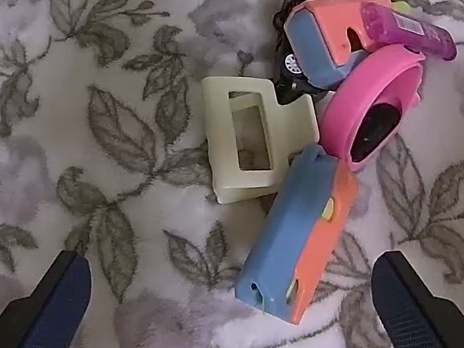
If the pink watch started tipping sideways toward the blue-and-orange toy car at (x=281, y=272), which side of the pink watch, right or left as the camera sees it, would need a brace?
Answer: Left.
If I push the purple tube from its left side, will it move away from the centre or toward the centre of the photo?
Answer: Away from the centre.
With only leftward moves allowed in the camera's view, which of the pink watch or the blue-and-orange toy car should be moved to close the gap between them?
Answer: The pink watch.
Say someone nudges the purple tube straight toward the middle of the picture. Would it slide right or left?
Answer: Left.
